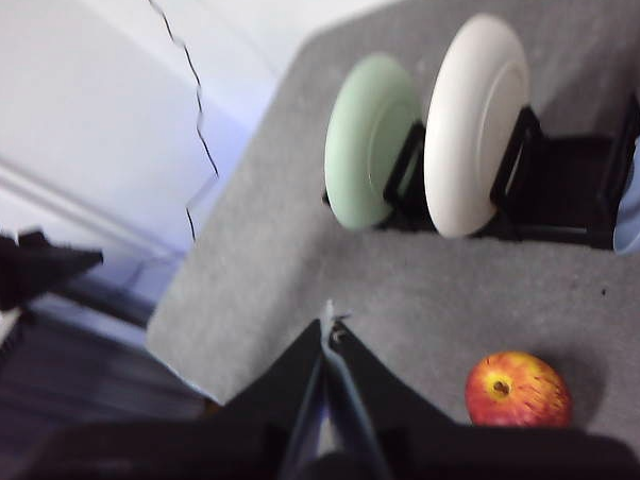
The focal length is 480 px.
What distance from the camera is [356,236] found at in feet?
2.142

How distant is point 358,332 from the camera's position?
1.849 feet

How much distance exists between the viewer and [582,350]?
39.1cm

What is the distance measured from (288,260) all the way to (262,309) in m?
0.083

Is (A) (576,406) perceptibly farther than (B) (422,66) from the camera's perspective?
No

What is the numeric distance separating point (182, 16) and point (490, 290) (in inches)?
39.15

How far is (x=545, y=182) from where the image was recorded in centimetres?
48.6

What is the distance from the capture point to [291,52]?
1.202 metres

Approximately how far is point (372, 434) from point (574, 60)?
592 millimetres

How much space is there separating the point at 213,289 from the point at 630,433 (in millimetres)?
651

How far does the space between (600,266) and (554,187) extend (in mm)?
98

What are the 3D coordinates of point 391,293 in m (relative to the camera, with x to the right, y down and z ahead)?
(0.084, 0.063, 0.558)

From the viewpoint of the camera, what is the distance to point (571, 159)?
1.571 ft

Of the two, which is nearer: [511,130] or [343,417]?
[343,417]

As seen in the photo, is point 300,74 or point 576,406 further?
point 300,74

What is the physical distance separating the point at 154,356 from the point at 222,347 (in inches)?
7.93

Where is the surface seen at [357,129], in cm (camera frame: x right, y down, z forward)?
(3.7, -11.0, 47.1)

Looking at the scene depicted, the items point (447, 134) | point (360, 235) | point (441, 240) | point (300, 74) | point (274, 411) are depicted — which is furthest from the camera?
point (300, 74)

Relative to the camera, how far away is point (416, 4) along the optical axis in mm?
839

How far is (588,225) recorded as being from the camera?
416mm

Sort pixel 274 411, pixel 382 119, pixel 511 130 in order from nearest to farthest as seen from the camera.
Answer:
pixel 274 411 → pixel 511 130 → pixel 382 119

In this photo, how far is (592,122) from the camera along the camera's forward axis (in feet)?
1.600

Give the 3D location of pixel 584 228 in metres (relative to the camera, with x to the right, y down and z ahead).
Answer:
(0.230, -0.010, 0.415)
